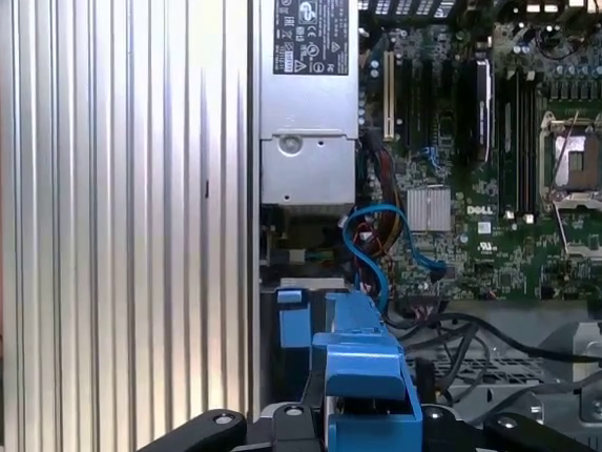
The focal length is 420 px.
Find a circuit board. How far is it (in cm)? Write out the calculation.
Location: (511, 242)
Edges: (520, 25), (520, 299)
Apparent size = 299 - 25 = 274 px
Real size ≈ 27.8 cm
Distance = focal length × real size / apparent size = 420 × 27.8 / 274 = 42.6 cm
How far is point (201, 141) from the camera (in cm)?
43.7
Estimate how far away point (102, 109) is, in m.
0.431
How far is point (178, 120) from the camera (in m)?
0.435
